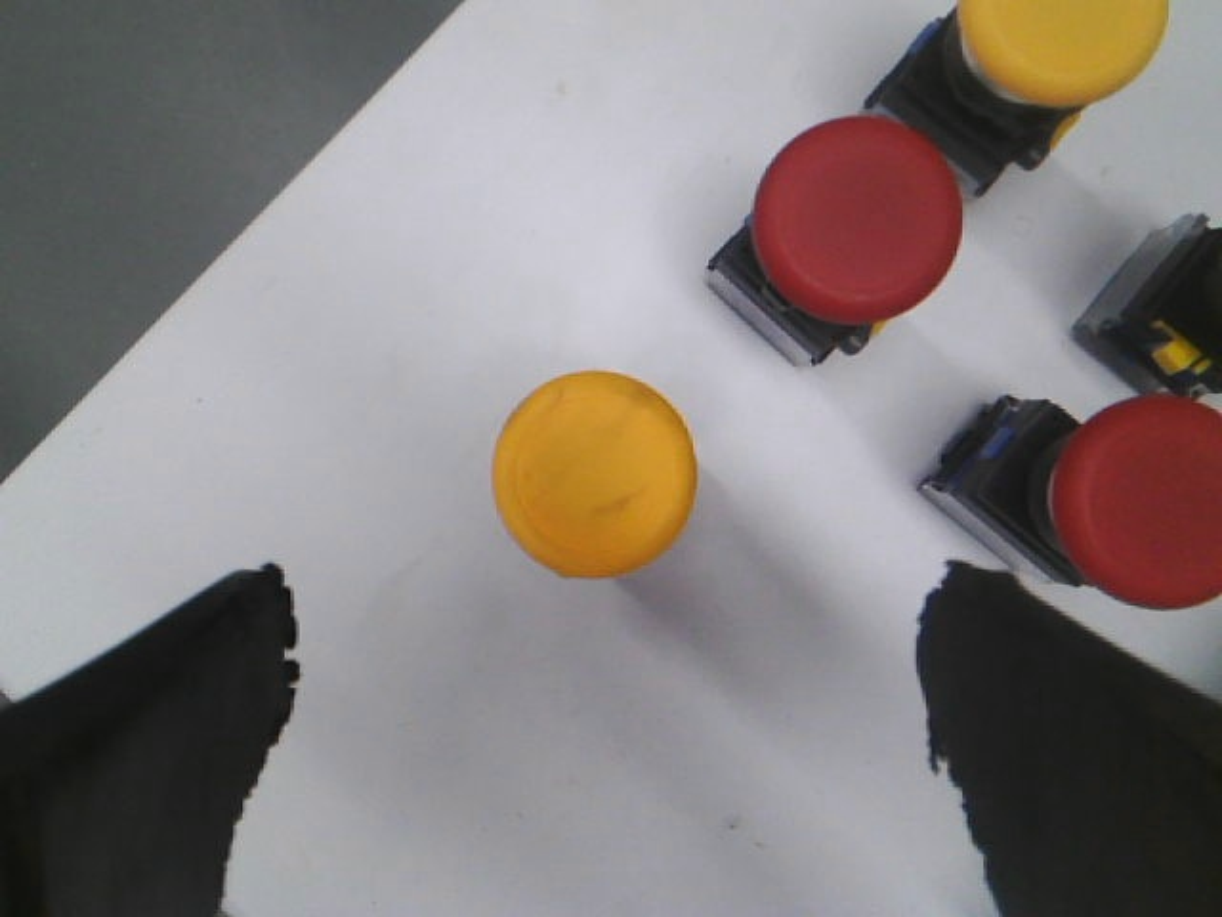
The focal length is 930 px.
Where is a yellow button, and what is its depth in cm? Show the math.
Position in the image: (596, 457)
Edge pixels: (594, 371), (594, 575)
Apparent size = 575 - 371 = 204 px
Physical size ≈ 3.8 cm
Depth = focal length * physical size / apparent size = 930 * 3.8 / 204 = 17.3 cm
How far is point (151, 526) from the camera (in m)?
0.247
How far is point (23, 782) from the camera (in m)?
0.066
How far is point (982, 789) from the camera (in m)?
0.104
